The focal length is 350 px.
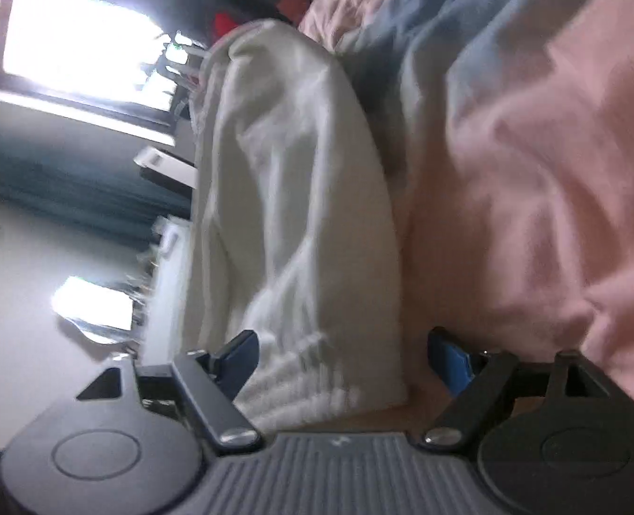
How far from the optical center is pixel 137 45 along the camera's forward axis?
1535 millimetres

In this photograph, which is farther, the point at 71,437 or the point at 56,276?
the point at 56,276

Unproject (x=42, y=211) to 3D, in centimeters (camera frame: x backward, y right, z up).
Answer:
(-198.6, -202.5, 33.5)

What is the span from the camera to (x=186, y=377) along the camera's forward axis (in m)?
0.082

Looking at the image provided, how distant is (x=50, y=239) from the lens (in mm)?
1913

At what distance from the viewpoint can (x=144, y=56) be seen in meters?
1.591

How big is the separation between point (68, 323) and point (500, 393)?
7.514 feet

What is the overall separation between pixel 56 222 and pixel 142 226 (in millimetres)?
714

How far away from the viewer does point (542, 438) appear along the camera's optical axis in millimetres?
48

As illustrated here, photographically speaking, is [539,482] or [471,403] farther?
[471,403]

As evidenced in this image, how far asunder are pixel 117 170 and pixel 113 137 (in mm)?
225

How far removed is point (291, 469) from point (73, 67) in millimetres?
2477

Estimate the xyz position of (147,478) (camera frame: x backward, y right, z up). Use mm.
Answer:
(-44, -28, -35)

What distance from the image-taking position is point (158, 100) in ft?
5.936

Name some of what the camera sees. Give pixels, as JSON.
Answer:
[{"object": "bright window", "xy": [77, 51]}, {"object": "garment", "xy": [299, 206]}]

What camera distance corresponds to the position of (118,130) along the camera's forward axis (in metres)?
1.846

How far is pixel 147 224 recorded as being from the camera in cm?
214.8

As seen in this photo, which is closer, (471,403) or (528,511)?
(528,511)
